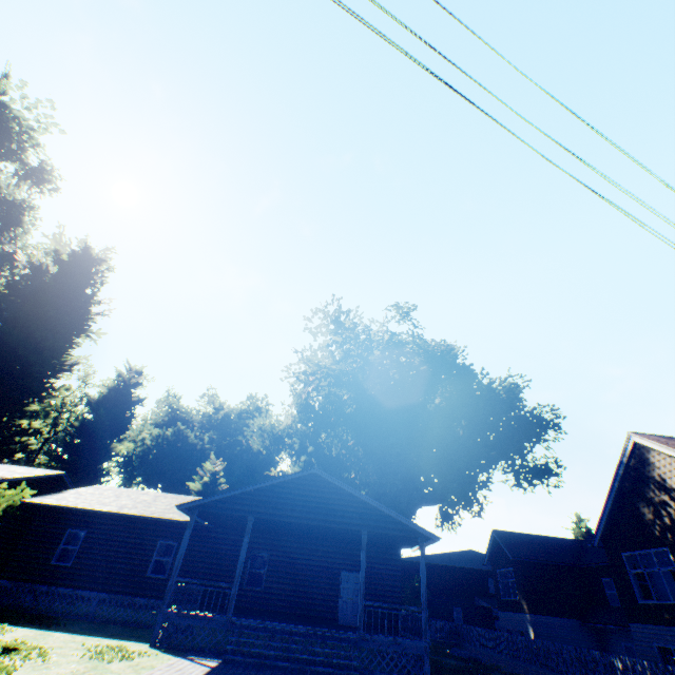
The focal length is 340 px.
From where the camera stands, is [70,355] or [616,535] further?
[616,535]

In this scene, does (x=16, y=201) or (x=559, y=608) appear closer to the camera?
(x=559, y=608)

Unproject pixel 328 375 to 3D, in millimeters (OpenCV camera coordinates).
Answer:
(-784, 3365, 29500)

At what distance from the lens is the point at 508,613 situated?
27.1 meters

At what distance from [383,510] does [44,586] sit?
56.8 ft

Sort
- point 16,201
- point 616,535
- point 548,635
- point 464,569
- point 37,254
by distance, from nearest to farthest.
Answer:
point 37,254 < point 616,535 < point 548,635 < point 16,201 < point 464,569

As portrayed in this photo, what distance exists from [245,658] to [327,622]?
7.06 meters

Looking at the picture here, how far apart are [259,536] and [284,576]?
2.35 metres

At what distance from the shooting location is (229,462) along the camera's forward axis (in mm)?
61312

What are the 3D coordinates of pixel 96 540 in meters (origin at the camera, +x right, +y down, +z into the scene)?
(-12.93, 10.89, 18.11)

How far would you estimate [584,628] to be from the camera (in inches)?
958

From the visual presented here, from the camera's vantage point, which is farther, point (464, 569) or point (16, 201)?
point (464, 569)

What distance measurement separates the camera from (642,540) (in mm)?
16578

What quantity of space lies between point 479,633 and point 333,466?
16.9 meters

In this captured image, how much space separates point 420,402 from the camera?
33.2 meters

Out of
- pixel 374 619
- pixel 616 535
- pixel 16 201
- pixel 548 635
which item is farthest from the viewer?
pixel 16 201

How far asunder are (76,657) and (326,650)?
24.7 feet

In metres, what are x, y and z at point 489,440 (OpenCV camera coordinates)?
(16.21, 10.94, 35.91)

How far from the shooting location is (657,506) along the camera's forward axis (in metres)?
16.0

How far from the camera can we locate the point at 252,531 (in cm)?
1867

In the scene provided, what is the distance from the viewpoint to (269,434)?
34.4 metres

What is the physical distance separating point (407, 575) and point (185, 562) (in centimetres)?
3754

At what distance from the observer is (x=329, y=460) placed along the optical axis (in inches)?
1134
